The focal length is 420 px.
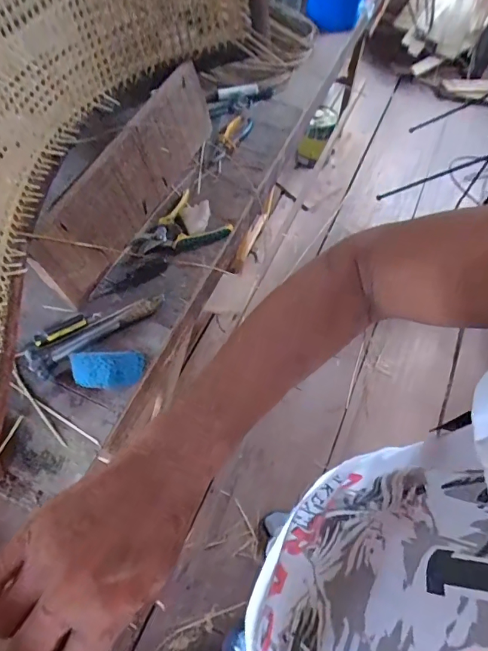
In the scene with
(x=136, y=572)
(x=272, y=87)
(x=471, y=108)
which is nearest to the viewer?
(x=136, y=572)

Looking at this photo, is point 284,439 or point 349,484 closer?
point 349,484

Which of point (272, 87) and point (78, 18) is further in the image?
point (272, 87)

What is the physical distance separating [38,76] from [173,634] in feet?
4.11

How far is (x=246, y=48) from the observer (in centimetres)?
87.0

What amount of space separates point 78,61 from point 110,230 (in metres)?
0.29

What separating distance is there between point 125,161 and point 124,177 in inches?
1.58

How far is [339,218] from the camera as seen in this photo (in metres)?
1.68

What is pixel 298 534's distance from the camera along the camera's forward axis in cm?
40.5

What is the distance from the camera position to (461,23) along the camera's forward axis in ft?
5.54

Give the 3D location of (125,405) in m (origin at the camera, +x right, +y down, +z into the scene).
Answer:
(-0.183, 0.123, 0.652)

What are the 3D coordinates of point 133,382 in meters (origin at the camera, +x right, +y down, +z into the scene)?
(-0.169, 0.087, 0.643)

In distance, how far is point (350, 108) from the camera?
1717 millimetres

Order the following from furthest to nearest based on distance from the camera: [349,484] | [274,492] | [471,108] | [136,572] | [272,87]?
[471,108], [274,492], [272,87], [349,484], [136,572]

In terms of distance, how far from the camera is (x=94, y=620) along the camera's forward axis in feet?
0.73

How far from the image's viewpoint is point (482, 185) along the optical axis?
1.61 meters

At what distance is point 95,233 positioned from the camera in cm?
70.6

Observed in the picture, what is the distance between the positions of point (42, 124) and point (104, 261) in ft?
0.75

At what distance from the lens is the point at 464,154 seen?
6.367 feet

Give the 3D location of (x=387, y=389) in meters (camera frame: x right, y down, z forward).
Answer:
(0.477, 0.214, 1.407)

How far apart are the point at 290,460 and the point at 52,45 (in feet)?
3.79

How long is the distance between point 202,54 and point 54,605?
0.94 meters
